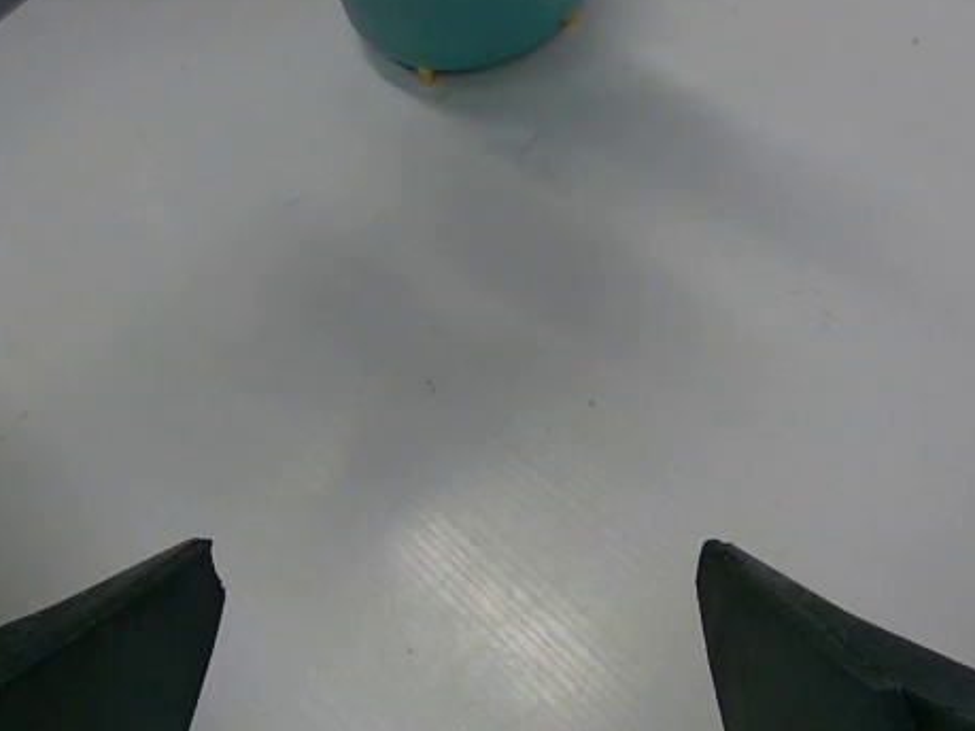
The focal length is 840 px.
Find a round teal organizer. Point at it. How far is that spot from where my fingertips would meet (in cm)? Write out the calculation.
Where the fingertips would meet: at (455, 562), depth ≈ 14.9 cm
Round teal organizer: at (434, 9), depth ≈ 41.9 cm
Ahead = object depth − fingertip depth = 41.9 − 14.9 = 27.0 cm
Right of the fingertips ≈ -2.1 cm
Down from the fingertips ≈ -24.5 cm
Distance = √(ahead² + right² + down²) = √(27.0² + (-2.1)² + (-24.5)²) = 36.5 cm
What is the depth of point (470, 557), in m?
0.365
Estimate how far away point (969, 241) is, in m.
0.388
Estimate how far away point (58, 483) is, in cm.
41.2
